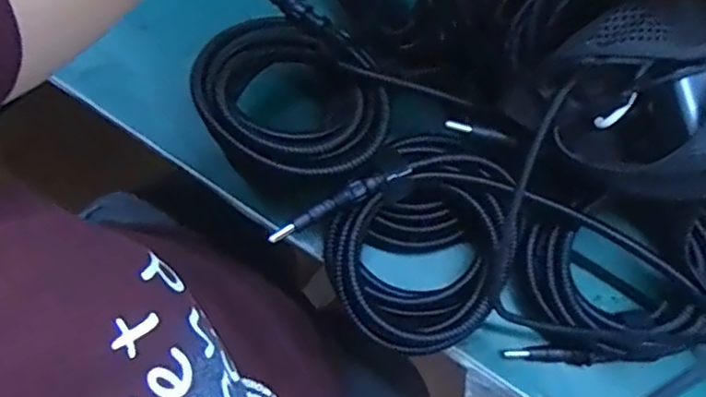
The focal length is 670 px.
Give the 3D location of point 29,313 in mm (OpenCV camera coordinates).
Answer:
(-109, 39, 225)

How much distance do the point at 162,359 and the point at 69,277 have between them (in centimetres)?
4.7

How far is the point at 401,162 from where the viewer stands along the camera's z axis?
39.1cm

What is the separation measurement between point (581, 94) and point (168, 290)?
22.4 centimetres

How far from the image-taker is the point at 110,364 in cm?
24.2

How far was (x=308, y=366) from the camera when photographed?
19.04 inches

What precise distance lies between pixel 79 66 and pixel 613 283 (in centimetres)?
38.0

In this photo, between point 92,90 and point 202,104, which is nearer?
point 202,104

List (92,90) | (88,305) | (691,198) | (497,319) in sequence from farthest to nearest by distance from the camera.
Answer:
(92,90) > (497,319) > (691,198) > (88,305)

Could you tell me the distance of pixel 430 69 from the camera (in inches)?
16.72

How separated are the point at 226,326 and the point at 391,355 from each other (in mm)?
227

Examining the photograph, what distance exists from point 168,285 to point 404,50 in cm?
22.5

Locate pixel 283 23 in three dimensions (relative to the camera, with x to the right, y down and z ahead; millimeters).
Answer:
(-45, -113, 430)

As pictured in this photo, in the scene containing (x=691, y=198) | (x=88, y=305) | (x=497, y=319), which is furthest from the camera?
(x=497, y=319)

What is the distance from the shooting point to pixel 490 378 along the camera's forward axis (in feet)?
1.355

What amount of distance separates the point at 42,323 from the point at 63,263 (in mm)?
30

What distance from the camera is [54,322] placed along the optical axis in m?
0.230

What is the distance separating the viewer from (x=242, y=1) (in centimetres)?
51.4

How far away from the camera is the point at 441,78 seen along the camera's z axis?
1.405 ft

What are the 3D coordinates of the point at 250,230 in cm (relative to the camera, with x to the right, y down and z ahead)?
(-10.8, 3.3, 69.8)

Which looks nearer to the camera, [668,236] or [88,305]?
[88,305]

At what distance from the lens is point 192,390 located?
0.865 feet
